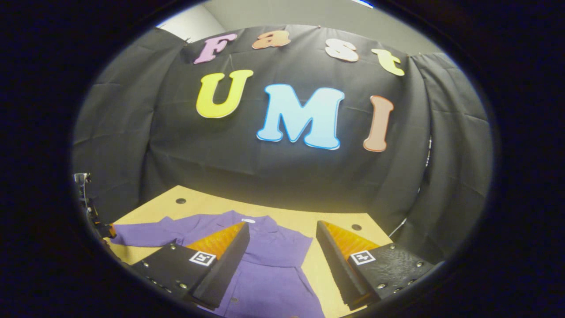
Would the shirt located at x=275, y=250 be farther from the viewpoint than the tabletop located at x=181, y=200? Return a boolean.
False
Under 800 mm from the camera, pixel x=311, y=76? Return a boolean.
True
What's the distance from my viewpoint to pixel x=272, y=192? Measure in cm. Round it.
65 cm.
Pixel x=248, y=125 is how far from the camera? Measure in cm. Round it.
60 cm.
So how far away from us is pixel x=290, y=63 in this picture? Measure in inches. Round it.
21 in.
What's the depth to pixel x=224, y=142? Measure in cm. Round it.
61 cm.
